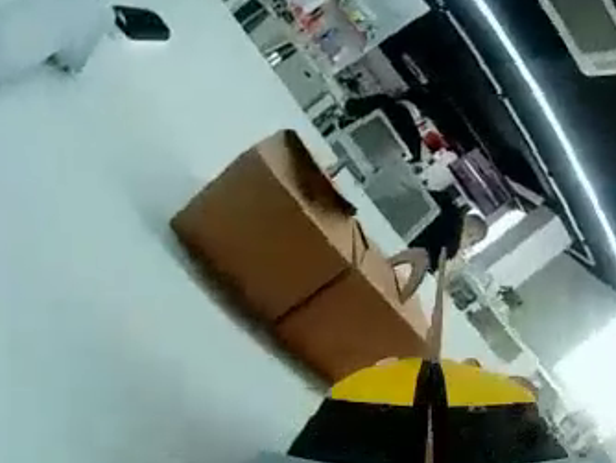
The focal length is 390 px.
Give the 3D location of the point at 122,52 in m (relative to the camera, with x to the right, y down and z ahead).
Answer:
(-0.185, -0.153, 0.309)

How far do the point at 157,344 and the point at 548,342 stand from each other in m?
5.49

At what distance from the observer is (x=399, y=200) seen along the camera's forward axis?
2.04 m

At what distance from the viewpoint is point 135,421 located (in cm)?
14.0

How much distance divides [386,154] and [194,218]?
2.66 m

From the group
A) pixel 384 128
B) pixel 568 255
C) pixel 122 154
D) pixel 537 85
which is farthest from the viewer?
pixel 568 255

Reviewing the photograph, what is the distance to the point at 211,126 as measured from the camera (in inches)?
16.53

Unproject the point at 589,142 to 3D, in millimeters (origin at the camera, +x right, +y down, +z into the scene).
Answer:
(2741, -843, 3038)

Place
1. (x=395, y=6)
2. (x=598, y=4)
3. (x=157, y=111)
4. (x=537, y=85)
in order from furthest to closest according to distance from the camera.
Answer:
(x=395, y=6) > (x=537, y=85) > (x=598, y=4) > (x=157, y=111)

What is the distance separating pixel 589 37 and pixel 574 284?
3996 mm

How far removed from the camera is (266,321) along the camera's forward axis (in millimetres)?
274

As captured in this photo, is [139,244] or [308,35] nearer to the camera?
[139,244]

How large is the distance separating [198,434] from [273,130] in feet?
1.83

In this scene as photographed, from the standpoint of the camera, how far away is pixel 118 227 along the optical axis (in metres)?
0.21

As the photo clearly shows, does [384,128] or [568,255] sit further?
[568,255]

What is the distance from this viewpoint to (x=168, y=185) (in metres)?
0.28

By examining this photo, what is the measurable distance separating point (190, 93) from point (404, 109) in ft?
8.15

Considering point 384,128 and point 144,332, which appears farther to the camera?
point 384,128

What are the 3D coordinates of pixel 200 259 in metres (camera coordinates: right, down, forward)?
(-0.075, 0.020, 0.260)

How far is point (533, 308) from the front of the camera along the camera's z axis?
4.86 metres

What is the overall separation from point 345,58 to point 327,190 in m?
3.81

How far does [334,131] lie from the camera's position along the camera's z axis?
107.34 inches

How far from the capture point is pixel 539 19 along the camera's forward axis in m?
2.47
